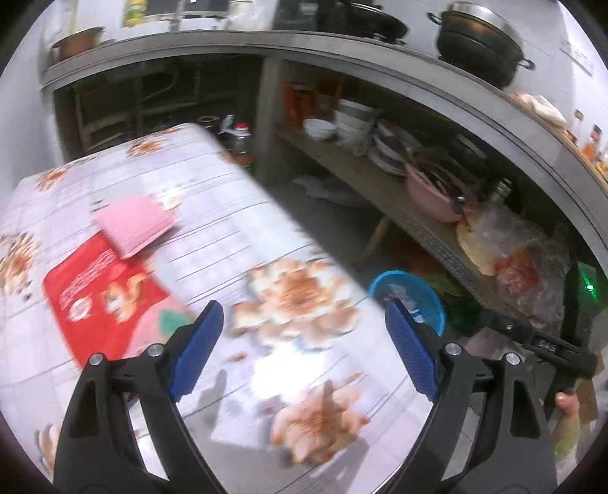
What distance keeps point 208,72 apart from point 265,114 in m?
0.52

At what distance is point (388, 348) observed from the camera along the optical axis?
0.21 m

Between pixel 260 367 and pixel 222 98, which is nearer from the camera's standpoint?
pixel 260 367

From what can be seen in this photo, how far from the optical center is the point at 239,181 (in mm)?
369

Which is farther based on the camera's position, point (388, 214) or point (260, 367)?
point (388, 214)

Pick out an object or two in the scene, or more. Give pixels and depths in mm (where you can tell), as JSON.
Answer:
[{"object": "red packet", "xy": [99, 293]}, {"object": "pink basin", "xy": [429, 190], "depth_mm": 562}, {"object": "flowered tablecloth", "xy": [228, 236], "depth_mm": 282}, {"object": "black pot", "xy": [479, 42]}, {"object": "pink paper", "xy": [135, 224], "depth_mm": 222}]

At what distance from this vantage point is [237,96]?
1.23 meters

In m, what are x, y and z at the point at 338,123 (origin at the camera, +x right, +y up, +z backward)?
(0.132, 0.481, -0.853)

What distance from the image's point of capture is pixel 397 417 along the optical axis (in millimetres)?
162

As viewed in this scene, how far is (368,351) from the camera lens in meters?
0.21

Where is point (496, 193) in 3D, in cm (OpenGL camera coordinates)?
(72.9, 18.7, -65.6)

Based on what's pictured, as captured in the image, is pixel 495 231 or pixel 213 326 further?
pixel 495 231

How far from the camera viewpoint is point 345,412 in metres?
0.16

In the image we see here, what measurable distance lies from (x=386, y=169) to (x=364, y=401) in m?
0.74

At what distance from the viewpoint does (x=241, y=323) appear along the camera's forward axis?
0.683ft

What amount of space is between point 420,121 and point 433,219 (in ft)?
1.60

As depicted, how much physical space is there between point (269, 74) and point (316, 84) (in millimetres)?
228

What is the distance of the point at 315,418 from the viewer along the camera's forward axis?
6.19 inches
